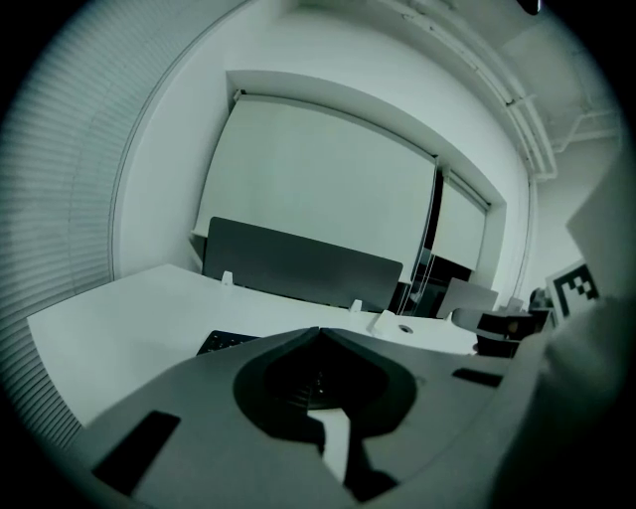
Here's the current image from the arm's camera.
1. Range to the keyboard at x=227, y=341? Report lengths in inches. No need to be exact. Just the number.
10
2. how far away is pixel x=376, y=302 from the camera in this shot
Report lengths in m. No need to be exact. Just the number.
0.61
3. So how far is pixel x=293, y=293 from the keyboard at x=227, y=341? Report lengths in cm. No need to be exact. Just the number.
33
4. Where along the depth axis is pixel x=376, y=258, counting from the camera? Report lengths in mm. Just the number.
573
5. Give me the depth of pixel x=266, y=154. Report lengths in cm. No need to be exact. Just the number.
64
